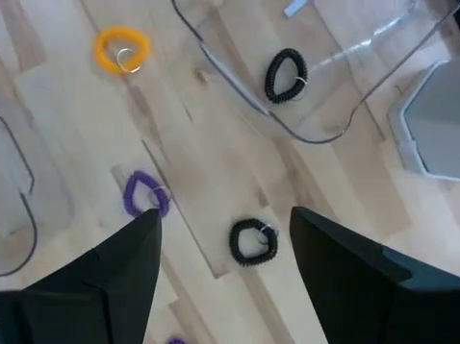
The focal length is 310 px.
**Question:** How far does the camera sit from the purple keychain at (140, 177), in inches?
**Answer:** About 12.7 inches

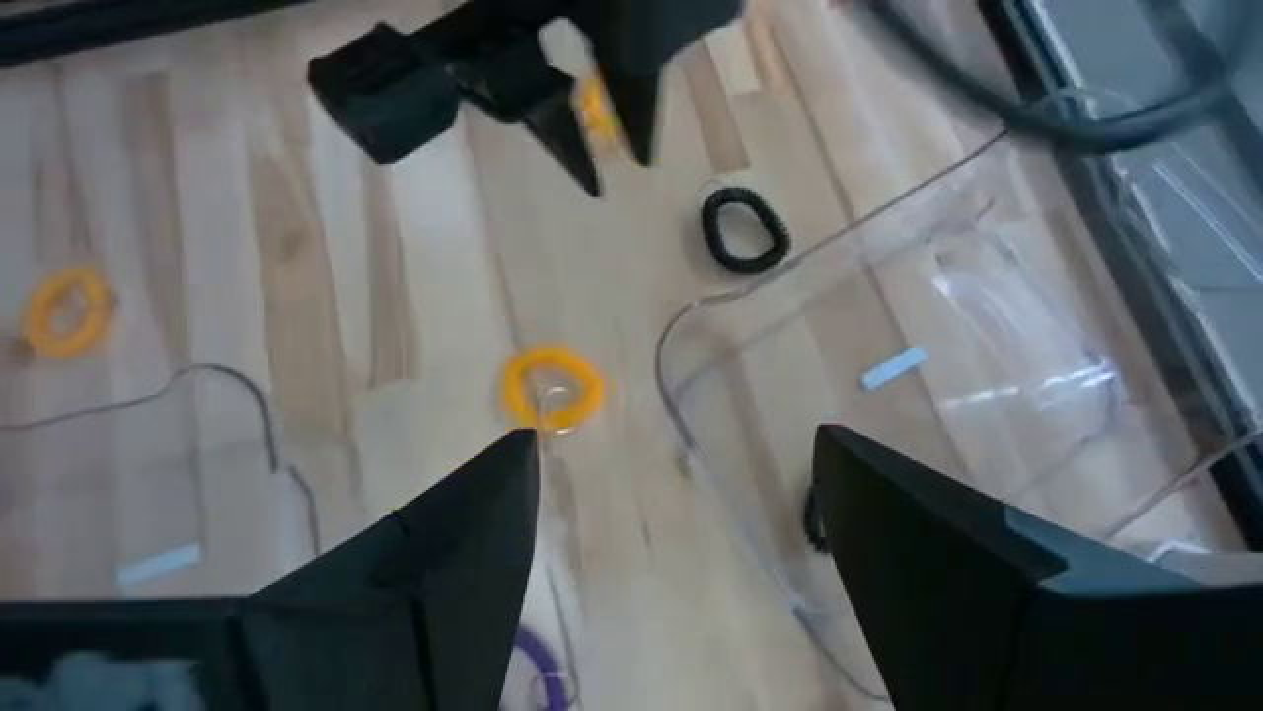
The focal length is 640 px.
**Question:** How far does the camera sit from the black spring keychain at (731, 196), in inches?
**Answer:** About 15.2 inches

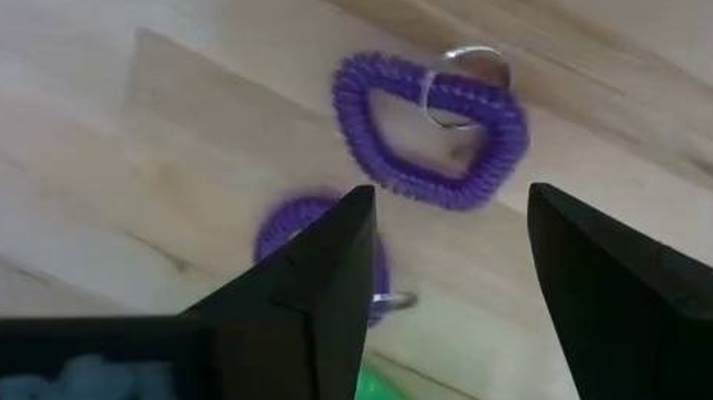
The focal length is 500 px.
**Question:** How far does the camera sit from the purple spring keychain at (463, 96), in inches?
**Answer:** About 4.9 inches

